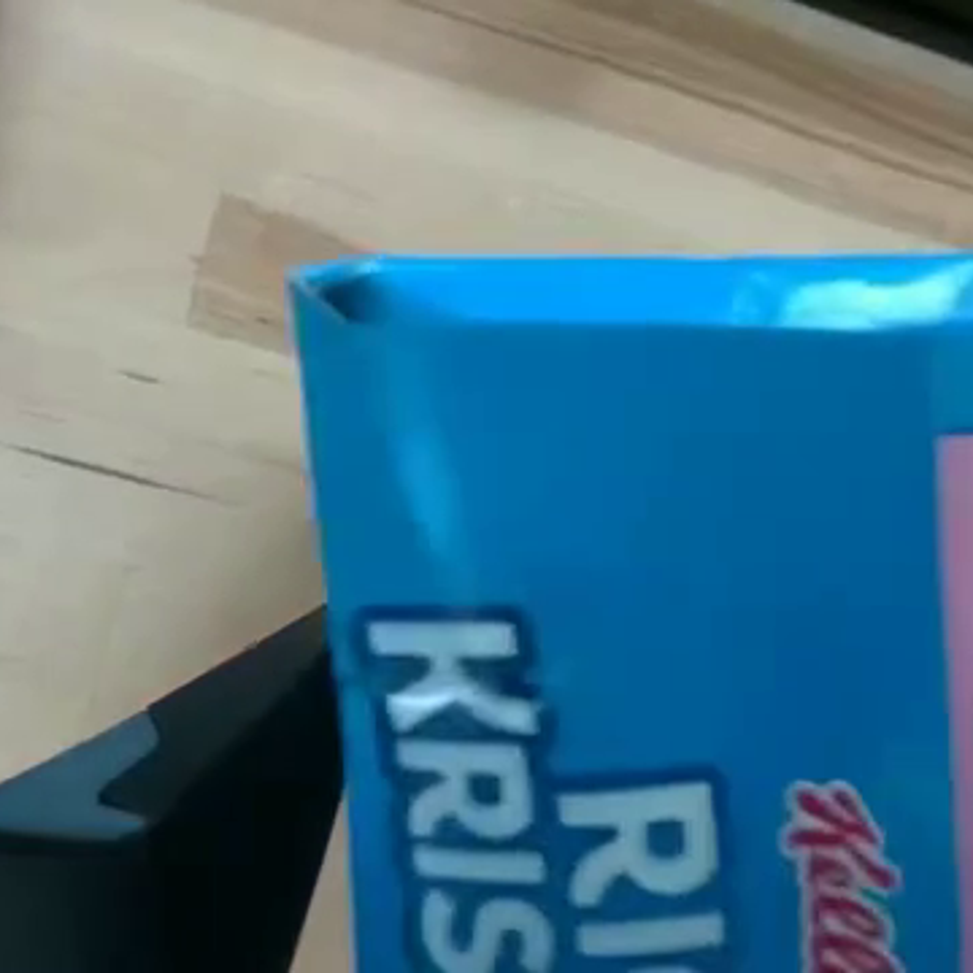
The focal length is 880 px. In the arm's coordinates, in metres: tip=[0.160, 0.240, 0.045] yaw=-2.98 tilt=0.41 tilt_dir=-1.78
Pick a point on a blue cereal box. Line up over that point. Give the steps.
Blue cereal box: pixel (693, 595)
Spot straight below the gripper: (603, 646)
Offset right in the image ≈ -0.005 m (as if seen from straight overhead; perspective puts the point's pixel right of the landing spot)
Offset up in the image ≈ 0.011 m
Image right, in the arm's axes = (cos(yaw), sin(yaw)) = (cos(-2.98), sin(-2.98)) = (-0.987, -0.161)
Image up, in the arm's axes = (-sin(yaw), cos(yaw)) = (0.161, -0.987)
Move = offset right × image right + offset up × image up = -0.005 × (-0.987, -0.161) + 0.011 × (0.161, -0.987) = (0.007, -0.010) m
Target = tip + move = (0.160, 0.240) + (0.007, -0.010) = (0.167, 0.230) m
Length of the move = √(0.007² + (-0.010)²) = 0.012 m
Lined up to begin with (within 0.02 m)? 0.012 < 0.02, so yes
